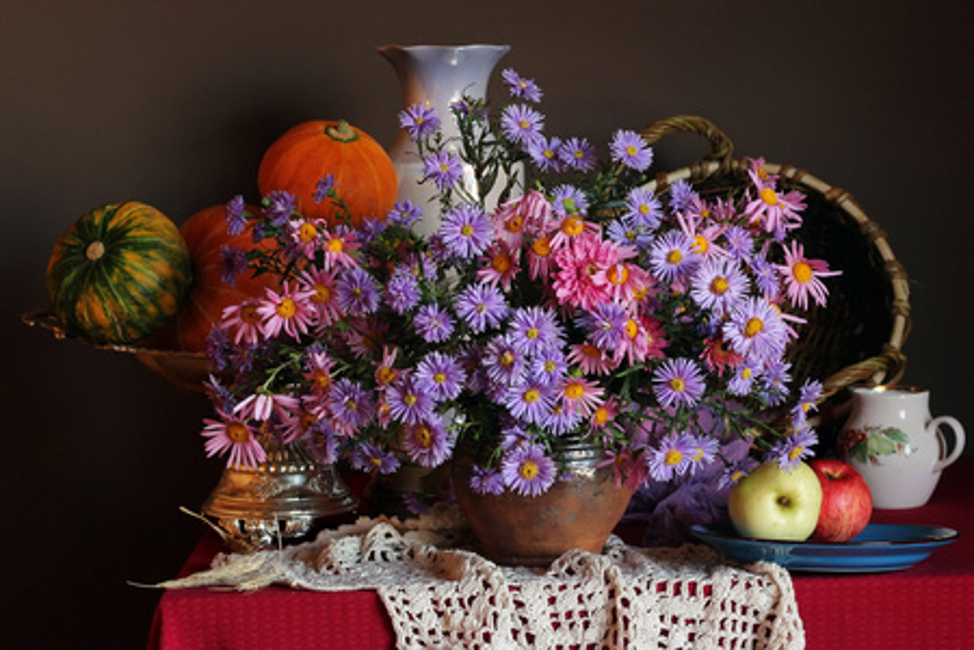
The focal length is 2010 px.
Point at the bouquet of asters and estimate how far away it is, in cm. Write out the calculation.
Position in the image: (524, 313)
Edge pixels: (213, 334), (823, 300)
Size in pixels = sqrt((823 - 213)^2 + (334 - 300)^2) = 611 px
Actual size: about 46.8 cm
Distance = focal length * actual size / size in pixels = 2010 * 46.8 / 611 = 154.0 cm
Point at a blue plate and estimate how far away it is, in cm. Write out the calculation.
Position in the image: (836, 555)
Edge pixels: (698, 538), (955, 540)
Size in pixels = sqrt((955 - 698)^2 + (540 - 538)^2) = 257 px
Actual size: about 20.3 cm
Distance = focal length * actual size / size in pixels = 2010 * 20.3 / 257 = 158.8 cm
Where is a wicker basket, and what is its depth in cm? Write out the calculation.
Position in the image: (847, 250)
Edge pixels: (695, 115), (894, 380)
Size in pixels = sqrt((894 - 695)^2 + (380 - 115)^2) = 331 px
Actual size: about 34.7 cm
Distance = focal length * actual size / size in pixels = 2010 * 34.7 / 331 = 210.7 cm
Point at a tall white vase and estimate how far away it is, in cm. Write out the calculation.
Position in the image: (436, 92)
Edge pixels: (416, 228), (449, 46)
Size in pixels = sqrt((449 - 416)^2 + (228 - 46)^2) = 185 px
Actual size: about 18.1 cm
Distance = focal length * actual size / size in pixels = 2010 * 18.1 / 185 = 196.7 cm
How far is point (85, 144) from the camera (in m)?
2.253
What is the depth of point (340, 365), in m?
1.572
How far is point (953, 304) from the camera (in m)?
2.318
